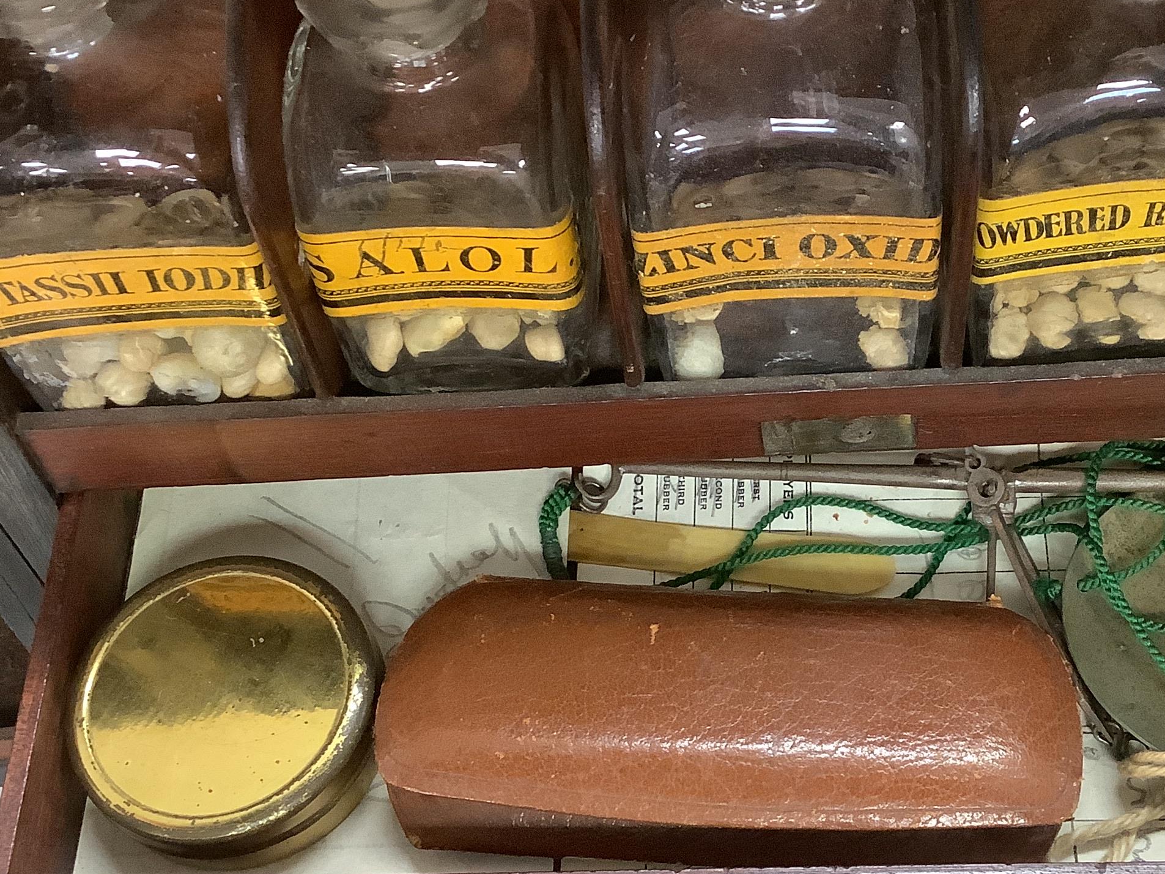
The true width of the brass lidded container is 5.5 cm.
The object referred to as the brown leather case is roughly 12.1 cm long.
The depth of the brown leather case is 40.5 cm.
